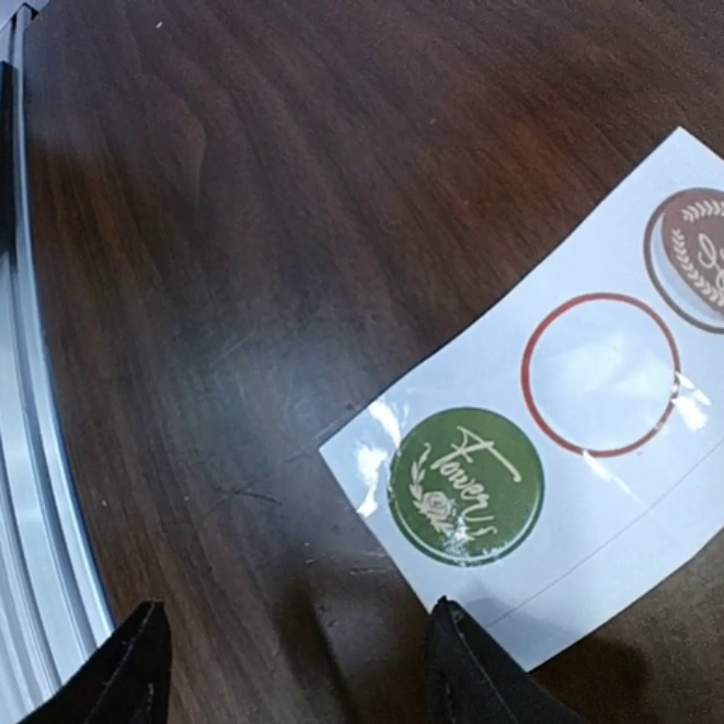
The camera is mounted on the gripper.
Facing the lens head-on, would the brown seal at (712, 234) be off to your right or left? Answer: left
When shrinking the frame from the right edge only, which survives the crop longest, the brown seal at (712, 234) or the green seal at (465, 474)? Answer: the green seal
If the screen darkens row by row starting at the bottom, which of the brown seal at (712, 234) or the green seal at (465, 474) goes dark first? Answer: the green seal
